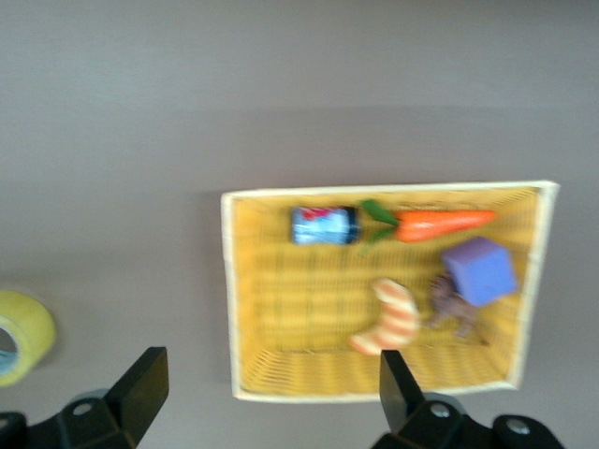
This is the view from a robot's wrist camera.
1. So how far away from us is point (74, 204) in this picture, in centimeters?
45.4
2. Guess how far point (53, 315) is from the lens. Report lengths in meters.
0.488
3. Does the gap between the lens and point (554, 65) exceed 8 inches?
Yes.
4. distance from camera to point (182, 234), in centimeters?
47.4
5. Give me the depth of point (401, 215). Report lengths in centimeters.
45.9
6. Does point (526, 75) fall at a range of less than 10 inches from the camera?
No.
